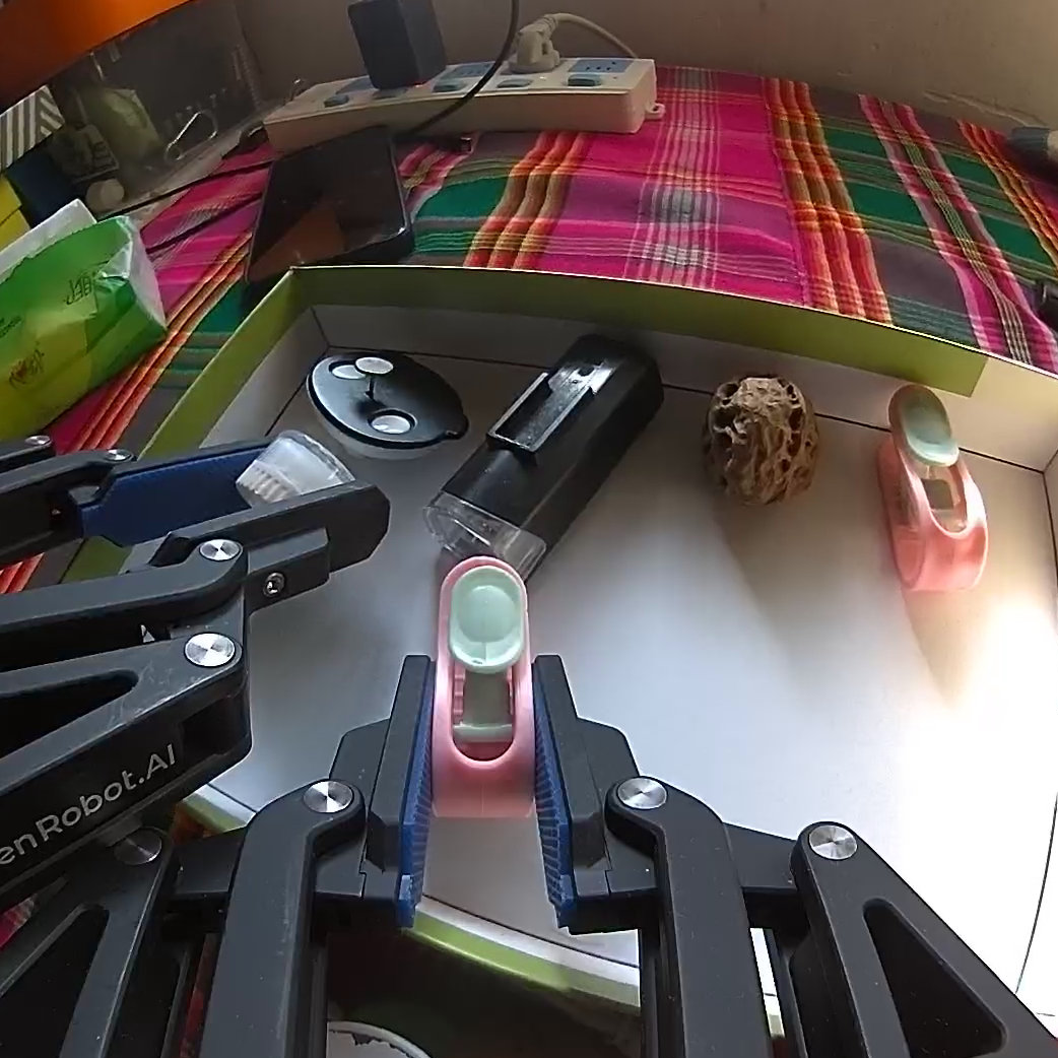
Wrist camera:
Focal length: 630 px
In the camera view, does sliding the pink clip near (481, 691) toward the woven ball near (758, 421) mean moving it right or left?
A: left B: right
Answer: B
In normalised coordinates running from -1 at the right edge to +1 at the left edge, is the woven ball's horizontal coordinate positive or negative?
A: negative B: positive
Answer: A
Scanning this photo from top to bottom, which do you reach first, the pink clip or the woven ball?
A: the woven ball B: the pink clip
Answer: A
